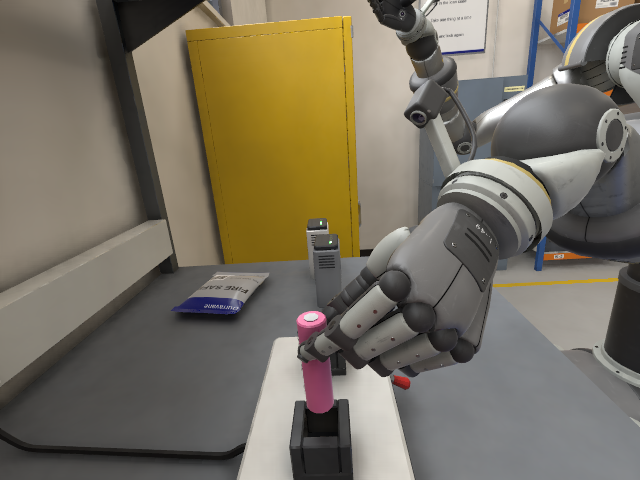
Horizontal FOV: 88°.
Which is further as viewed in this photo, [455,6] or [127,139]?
[455,6]

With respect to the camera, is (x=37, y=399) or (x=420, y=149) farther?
(x=420, y=149)

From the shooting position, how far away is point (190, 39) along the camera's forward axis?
98.4cm

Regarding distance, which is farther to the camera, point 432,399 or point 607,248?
point 432,399

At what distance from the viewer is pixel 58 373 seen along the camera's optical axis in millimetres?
457

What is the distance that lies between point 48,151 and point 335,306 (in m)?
0.542

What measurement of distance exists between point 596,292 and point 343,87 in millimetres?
2278

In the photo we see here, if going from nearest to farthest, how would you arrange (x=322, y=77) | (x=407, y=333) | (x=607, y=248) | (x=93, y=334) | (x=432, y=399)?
1. (x=407, y=333)
2. (x=607, y=248)
3. (x=432, y=399)
4. (x=93, y=334)
5. (x=322, y=77)

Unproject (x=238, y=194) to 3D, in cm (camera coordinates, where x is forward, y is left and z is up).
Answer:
(112.4, 27.5, 15.3)

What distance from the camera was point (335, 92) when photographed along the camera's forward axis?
1.017 m

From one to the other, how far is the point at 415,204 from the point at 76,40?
2.652 meters

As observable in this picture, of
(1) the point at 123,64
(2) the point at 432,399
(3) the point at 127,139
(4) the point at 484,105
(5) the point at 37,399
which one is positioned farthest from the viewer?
(4) the point at 484,105

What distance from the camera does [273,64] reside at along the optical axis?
0.998 metres

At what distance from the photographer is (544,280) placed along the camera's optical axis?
95.30 inches

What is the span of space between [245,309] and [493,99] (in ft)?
7.712

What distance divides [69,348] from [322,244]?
0.430 metres

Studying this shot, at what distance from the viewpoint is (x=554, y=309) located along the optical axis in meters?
2.052

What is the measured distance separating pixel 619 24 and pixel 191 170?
1.076 metres

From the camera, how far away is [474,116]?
2.272 m

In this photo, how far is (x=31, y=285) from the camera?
42.2 centimetres

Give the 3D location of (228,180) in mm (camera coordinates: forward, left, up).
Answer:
(1110, 305, 198)

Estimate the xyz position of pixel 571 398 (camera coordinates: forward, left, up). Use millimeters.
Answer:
(356, -268, -169)

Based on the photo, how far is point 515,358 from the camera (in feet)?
1.381
